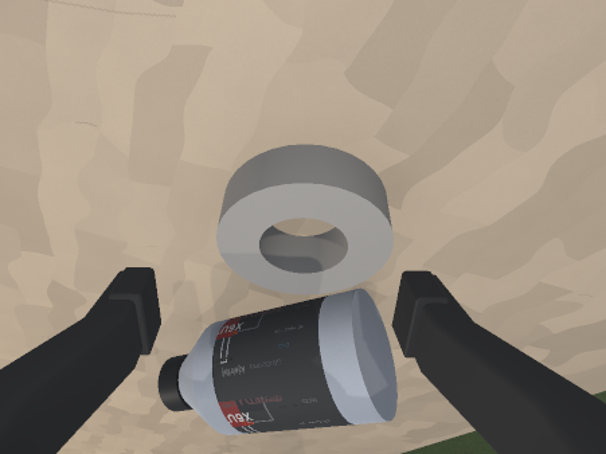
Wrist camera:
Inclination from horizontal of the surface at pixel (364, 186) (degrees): 90
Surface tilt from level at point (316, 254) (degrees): 90
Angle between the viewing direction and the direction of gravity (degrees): 49
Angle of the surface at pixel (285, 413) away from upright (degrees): 67
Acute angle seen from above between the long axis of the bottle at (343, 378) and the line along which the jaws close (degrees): 31
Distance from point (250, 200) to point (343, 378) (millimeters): 82
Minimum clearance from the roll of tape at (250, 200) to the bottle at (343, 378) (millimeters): 11
